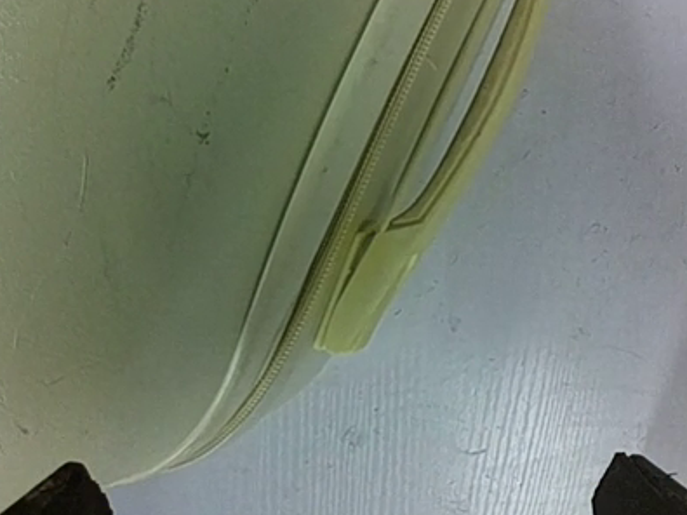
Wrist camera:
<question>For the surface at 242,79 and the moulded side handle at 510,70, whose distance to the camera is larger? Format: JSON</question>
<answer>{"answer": "moulded side handle at 510,70"}</answer>
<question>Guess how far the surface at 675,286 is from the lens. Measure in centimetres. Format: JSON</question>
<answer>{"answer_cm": 23.7}</answer>
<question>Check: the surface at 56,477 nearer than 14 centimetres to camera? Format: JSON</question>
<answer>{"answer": true}</answer>
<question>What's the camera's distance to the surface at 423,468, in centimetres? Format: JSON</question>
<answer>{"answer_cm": 28.0}</answer>
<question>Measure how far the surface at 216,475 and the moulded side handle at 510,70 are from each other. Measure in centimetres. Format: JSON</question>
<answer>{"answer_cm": 26.4}</answer>
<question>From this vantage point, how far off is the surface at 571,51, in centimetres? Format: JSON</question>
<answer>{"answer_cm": 25.0}</answer>
